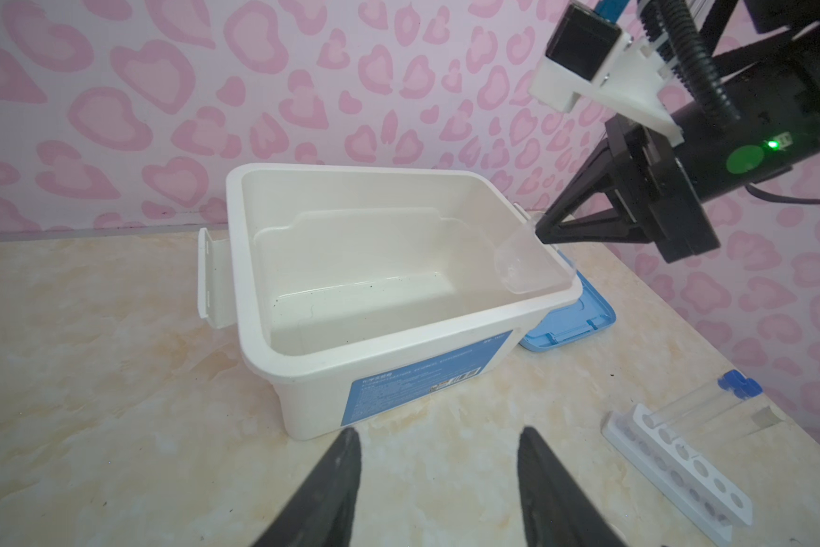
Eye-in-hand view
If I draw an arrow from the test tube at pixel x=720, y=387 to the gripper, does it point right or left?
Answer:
left
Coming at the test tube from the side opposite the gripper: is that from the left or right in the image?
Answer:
right
